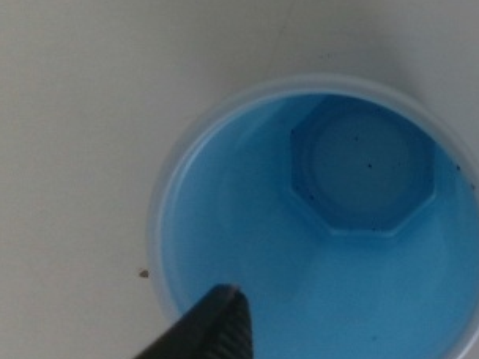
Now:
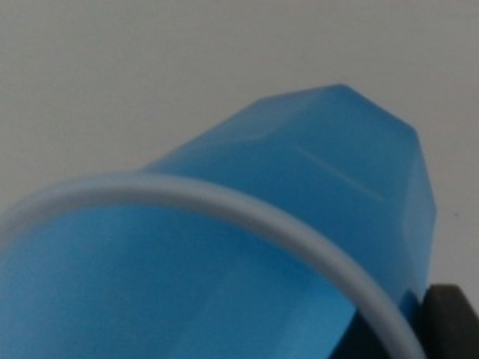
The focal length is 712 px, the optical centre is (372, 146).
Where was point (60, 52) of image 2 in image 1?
out of view
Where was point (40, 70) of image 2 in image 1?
out of view
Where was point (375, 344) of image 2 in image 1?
on the gripper
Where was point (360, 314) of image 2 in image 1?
on the gripper
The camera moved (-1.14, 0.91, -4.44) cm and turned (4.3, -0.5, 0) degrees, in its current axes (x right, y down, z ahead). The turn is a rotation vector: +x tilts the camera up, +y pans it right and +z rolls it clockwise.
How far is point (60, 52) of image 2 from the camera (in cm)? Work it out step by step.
In image 1: out of view, so can't triangulate
Depth ≈ 27.3 cm
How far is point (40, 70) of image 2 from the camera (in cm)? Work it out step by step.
In image 1: out of view, so can't triangulate
Depth ≈ 27.5 cm
